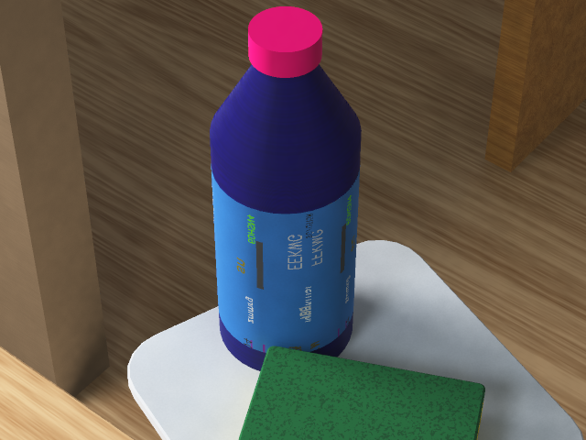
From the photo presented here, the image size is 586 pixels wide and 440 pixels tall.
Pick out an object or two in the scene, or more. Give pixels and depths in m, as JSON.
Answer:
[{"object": "bottle", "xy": [285, 196], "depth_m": 0.620}]

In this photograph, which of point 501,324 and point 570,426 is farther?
point 501,324

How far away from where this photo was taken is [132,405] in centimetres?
200.9

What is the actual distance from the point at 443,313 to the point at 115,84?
1.810 meters

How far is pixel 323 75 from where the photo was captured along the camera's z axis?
616 millimetres

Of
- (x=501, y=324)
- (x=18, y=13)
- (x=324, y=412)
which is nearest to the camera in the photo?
(x=324, y=412)

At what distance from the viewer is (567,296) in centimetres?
214.9

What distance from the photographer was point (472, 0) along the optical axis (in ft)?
8.687

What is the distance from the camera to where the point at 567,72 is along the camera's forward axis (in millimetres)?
2328

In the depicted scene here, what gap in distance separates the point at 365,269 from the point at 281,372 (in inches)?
3.90

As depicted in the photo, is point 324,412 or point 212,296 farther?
point 212,296

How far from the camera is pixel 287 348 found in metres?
0.683

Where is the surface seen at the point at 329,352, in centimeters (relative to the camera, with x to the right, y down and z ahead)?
(1.7, 6.2, 70.3)

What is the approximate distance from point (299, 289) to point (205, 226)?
5.224ft

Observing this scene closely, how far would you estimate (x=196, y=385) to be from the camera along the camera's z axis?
2.293 ft

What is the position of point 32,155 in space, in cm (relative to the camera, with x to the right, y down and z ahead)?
(-29.6, -7.3, 169.7)

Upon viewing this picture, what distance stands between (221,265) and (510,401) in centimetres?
14.9

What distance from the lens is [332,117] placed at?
0.617m
